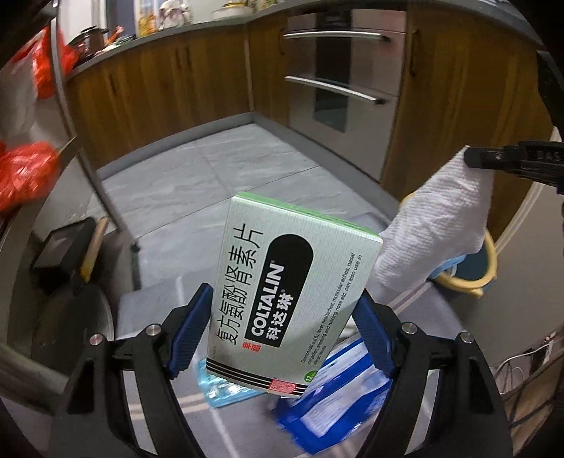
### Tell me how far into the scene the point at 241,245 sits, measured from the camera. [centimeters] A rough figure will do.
9

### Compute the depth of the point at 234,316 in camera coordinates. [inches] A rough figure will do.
4

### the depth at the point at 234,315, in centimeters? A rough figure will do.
10

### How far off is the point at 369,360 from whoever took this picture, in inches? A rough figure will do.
8

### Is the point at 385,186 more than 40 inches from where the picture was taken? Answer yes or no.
No

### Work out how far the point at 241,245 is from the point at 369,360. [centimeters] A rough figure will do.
23

